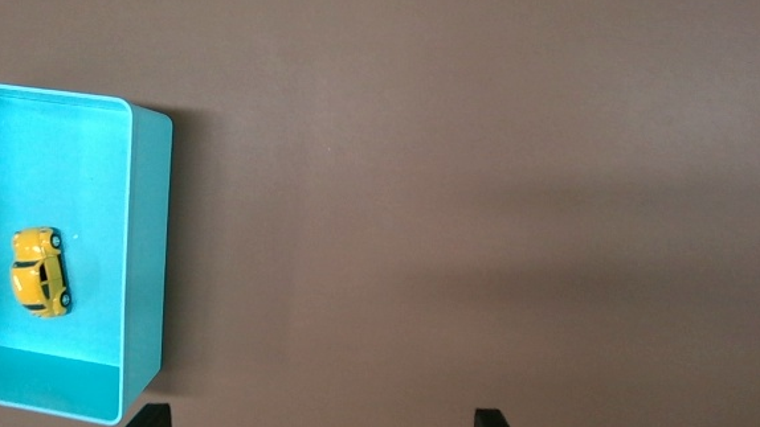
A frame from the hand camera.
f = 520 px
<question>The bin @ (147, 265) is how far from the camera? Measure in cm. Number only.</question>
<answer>53.3</answer>
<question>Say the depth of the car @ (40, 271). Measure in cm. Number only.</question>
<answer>56.6</answer>
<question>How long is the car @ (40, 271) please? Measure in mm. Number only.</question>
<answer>103</answer>
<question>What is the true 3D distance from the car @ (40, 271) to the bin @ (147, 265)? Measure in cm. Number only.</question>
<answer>13.8</answer>
